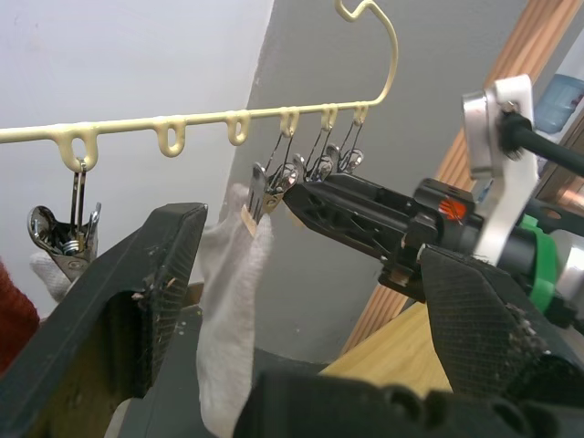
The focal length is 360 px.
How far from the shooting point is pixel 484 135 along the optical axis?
0.492 ft

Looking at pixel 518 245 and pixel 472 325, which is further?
pixel 518 245

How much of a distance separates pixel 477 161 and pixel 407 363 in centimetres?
36.2

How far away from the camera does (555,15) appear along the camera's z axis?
0.453m

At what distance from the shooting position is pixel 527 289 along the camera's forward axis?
15.3 cm

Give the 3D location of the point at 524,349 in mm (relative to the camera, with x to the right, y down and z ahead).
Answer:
(41, 23, 64)

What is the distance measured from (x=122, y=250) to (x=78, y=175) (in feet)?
0.299

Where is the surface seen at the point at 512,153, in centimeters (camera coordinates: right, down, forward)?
(9.0, -2.7, 14.7)

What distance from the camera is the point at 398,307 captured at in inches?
21.71

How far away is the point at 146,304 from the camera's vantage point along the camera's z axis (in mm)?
63

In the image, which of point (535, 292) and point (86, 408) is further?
point (535, 292)

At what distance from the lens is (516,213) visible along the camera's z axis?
157 millimetres

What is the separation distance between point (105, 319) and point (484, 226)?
154 mm

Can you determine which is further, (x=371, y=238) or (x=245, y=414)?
(x=371, y=238)

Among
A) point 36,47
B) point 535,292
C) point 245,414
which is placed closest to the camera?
point 245,414

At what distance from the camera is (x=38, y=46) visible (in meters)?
0.654

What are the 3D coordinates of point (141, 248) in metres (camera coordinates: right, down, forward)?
(-0.030, 0.006, 0.071)

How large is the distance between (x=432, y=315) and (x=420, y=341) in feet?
1.411

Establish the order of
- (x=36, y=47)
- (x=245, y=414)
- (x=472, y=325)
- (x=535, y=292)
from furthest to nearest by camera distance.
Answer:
1. (x=36, y=47)
2. (x=535, y=292)
3. (x=472, y=325)
4. (x=245, y=414)

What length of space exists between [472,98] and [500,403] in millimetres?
129

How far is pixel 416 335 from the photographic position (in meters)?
0.497

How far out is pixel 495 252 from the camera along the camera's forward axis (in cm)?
15.6
